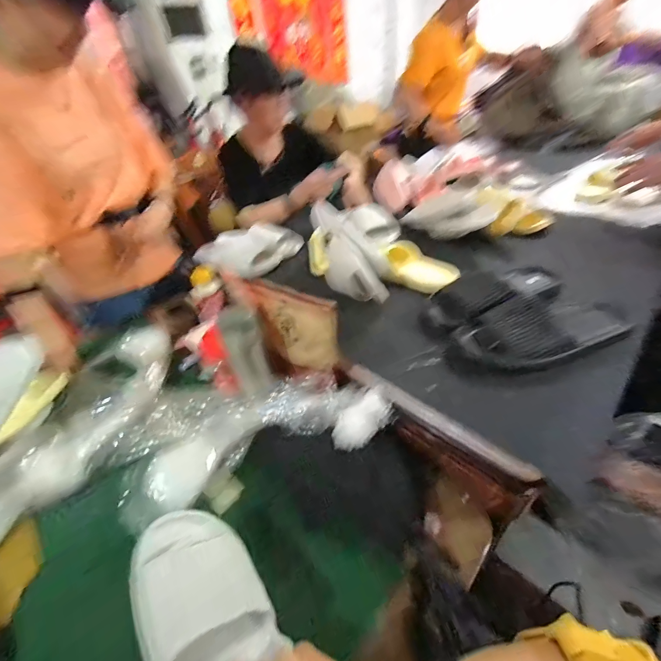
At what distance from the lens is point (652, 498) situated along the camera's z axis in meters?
0.456

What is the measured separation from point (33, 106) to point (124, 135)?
0.180 m

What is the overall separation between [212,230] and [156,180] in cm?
68.7

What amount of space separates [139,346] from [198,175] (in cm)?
107.9

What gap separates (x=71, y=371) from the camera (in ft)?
2.322

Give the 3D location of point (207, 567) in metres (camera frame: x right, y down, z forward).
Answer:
(-0.132, 0.256, 0.341)

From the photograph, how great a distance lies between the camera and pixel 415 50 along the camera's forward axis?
1518 mm

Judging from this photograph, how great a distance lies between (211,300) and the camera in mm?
710

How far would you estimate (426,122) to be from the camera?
1487mm

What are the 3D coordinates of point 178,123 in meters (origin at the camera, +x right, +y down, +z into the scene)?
(-1.096, -1.486, 2.273)

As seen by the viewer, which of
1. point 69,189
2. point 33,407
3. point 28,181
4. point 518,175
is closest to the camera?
point 33,407

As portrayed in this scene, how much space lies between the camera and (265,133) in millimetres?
1075

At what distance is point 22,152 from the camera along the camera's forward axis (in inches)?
26.64

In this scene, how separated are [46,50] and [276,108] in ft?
1.896

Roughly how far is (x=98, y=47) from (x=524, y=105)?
2450 millimetres

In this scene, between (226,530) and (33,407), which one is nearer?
(226,530)

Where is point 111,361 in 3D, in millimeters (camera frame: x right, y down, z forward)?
(-487, 70, 704)

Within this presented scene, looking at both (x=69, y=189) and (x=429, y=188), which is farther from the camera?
(x=429, y=188)

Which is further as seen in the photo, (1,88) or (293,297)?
(1,88)

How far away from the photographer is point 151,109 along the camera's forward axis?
82.79 inches

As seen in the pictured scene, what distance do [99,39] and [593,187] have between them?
2.713 meters

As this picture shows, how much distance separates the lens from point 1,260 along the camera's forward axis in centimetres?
68.4

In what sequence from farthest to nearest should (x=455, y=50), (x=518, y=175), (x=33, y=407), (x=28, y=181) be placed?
(x=455, y=50), (x=518, y=175), (x=28, y=181), (x=33, y=407)
